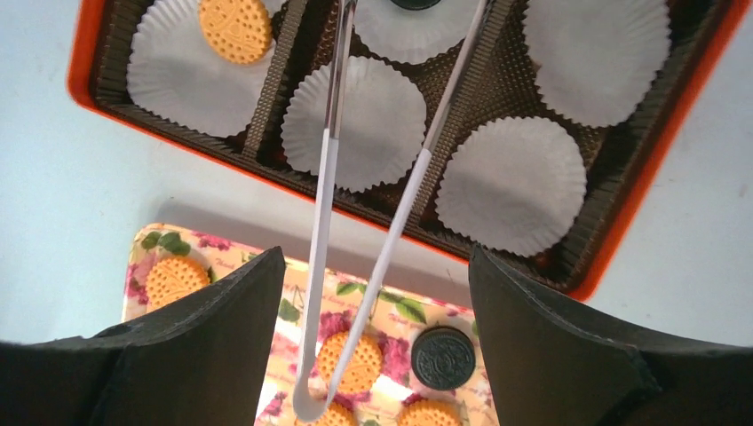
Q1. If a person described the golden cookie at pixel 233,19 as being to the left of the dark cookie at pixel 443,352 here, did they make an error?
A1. no

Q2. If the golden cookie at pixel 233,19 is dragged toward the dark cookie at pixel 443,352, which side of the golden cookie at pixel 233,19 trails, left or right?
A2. left

